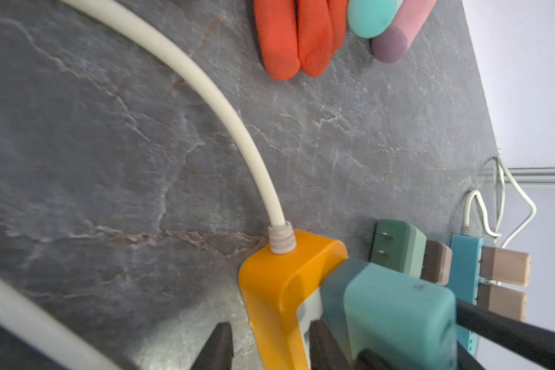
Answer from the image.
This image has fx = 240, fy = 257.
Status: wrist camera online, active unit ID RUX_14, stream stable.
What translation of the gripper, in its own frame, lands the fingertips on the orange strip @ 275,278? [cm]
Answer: right: 0.5 cm, up: 1.3 cm, forward: 1.7 cm
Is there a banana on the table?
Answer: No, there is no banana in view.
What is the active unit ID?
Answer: RUX_14
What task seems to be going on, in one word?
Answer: Plugging
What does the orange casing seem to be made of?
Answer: Hard plastic
